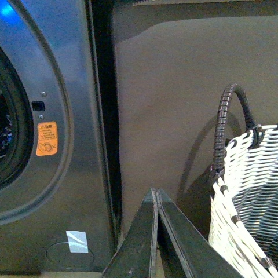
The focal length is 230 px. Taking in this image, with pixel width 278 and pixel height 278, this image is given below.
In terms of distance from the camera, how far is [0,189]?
0.425 meters

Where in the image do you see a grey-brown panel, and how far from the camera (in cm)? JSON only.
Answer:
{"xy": [187, 87], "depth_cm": 33.9}

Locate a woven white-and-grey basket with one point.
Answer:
[268,191]

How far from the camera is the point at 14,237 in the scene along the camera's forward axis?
7.5 cm

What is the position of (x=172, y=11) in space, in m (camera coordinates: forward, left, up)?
(0.294, -0.042, 0.162)

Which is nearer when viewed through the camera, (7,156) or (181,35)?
(181,35)

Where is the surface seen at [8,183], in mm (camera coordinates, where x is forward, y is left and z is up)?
(420, 245, -84)

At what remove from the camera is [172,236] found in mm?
70

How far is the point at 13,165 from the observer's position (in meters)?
0.398

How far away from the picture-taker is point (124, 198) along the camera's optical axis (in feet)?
1.510

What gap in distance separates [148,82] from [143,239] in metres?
0.293

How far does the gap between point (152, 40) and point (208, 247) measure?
29.5 centimetres

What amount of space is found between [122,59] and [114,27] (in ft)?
0.143

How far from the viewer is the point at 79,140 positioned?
366 millimetres

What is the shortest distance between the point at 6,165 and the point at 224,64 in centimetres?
39.3

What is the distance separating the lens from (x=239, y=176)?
14.62 inches

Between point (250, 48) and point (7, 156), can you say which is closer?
point (250, 48)

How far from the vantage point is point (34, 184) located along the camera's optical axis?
415 millimetres

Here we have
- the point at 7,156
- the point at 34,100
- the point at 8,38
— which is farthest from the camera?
the point at 7,156
